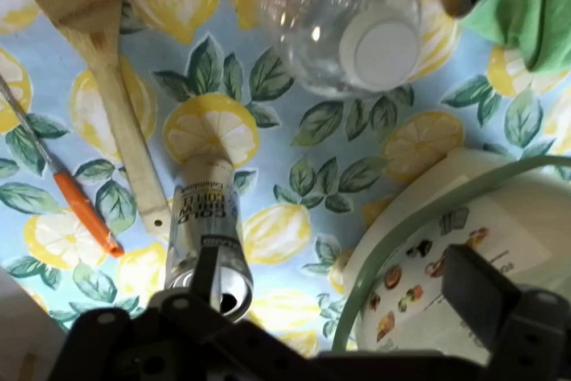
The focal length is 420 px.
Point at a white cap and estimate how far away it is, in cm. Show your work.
Pixel: (381, 39)
Opposite edges: (344, 31), (414, 67)
Apparent size = sqrt((414 - 344)^2 + (67 - 31)^2) = 79 px
Actual size: about 2.9 cm
Distance = focal length * actual size / apparent size = 420 * 2.9 / 79 = 15.4 cm
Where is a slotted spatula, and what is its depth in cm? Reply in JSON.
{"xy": [85, 19], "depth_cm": 29.7}
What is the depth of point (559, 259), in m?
0.23
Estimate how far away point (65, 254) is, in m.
0.42
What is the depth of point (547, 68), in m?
0.33
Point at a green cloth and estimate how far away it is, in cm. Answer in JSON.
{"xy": [561, 30], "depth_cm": 30.7}
